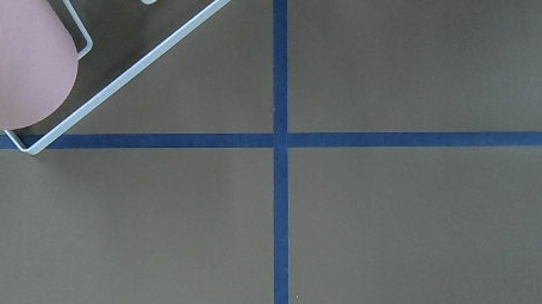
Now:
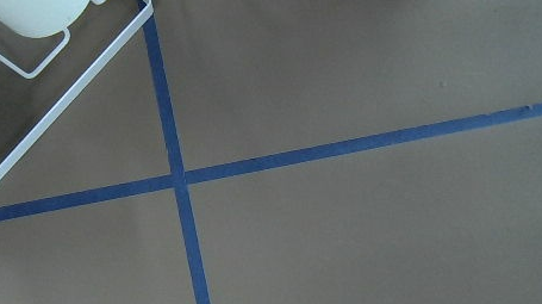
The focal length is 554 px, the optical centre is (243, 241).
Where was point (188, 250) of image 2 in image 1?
[276, 216]
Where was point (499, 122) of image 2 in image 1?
out of view
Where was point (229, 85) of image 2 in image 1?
[352, 49]
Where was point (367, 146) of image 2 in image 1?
[486, 142]
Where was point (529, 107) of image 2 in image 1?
out of view
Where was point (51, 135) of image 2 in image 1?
[158, 68]
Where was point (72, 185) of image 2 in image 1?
[169, 125]
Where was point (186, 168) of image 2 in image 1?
[290, 130]
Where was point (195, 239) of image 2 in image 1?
[286, 205]
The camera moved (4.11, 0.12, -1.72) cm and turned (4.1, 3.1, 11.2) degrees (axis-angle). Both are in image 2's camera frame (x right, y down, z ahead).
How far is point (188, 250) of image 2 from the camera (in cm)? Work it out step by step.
Match in image 1: (276, 216)
Lens distortion: small
Corrected for the turn = (276, 216) rotated by (-4.1, -3.1, -11.2) degrees = (245, 252)
Disparity in x = 245 - 188 = 57 px
Pixels from centre = 245 - 243 = 2 px
Depth = (focal length × move right - pixels from centre × move ahead) / disparity = (554 × 4.11 - 2 × (-1.72)) / 57 = (2276.94 - (-3.44)) / 57 = 2280.38 / 57 = 40.0 cm
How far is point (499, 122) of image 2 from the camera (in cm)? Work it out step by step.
Match in image 1: out of view, so can't triangulate
Estimated depth ≈ 41.7 cm
